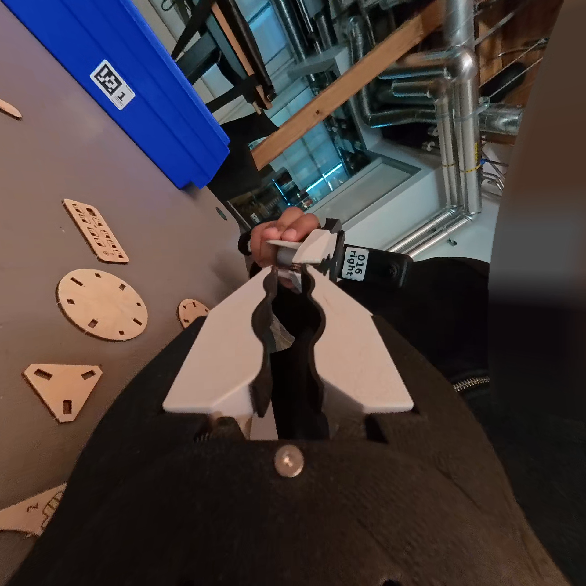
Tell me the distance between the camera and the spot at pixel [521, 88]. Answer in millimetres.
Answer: approximately 2361 mm
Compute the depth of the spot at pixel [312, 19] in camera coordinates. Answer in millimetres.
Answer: approximately 3947 mm
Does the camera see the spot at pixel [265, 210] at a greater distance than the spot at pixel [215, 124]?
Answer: yes
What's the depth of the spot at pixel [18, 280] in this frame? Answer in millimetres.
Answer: approximately 122 mm
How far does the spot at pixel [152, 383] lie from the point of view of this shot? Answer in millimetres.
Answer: approximately 70 mm
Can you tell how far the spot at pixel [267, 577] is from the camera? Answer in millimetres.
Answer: approximately 37 mm
